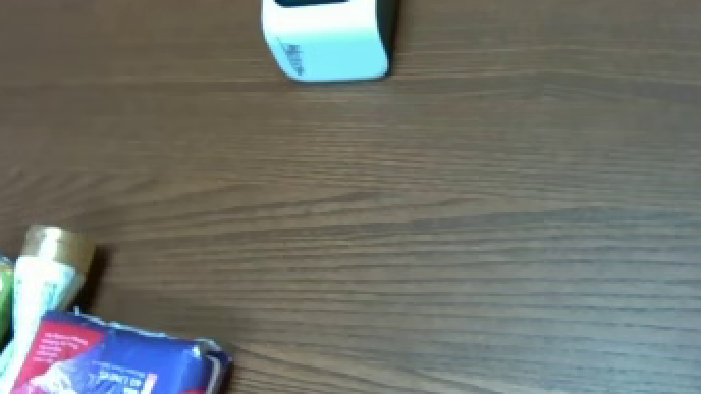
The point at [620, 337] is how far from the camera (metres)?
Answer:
Approx. 0.373 m
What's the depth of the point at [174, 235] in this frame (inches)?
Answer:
Approx. 20.5 in
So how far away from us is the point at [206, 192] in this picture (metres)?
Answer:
Approx. 0.527 m
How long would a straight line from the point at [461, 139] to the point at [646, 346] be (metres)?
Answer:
Approx. 0.187 m
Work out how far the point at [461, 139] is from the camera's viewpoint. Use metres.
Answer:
Approx. 0.468 m
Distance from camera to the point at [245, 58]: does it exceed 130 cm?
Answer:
No
